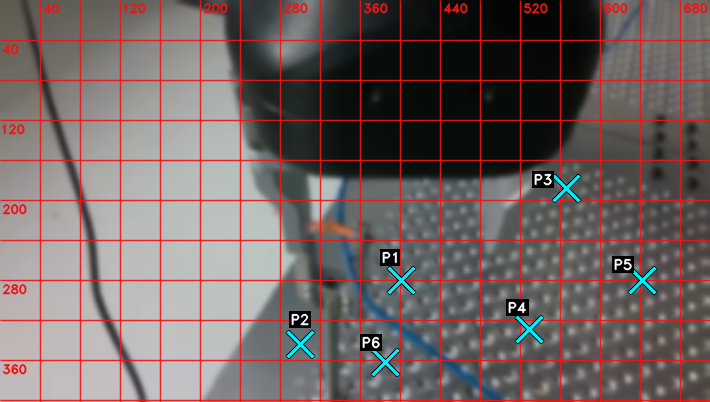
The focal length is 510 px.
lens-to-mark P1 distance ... 0.383 m
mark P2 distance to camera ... 0.345 m
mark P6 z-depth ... 0.338 m
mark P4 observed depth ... 0.359 m
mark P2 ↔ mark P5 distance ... 0.263 m
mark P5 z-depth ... 0.391 m
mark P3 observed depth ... 0.458 m
